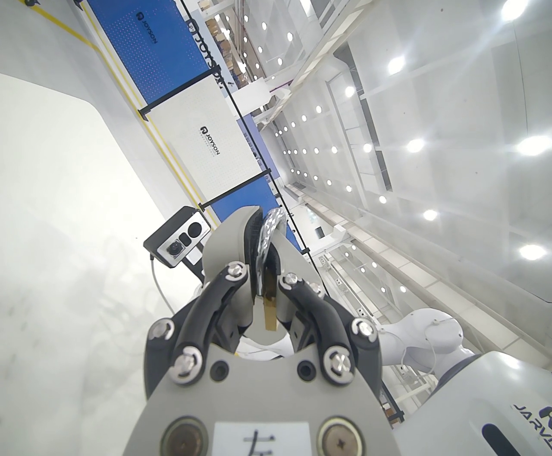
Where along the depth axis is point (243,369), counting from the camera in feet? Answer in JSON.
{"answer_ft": 0.2}
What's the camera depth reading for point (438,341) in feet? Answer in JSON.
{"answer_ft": 1.3}
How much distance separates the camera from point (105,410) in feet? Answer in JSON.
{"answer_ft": 0.7}
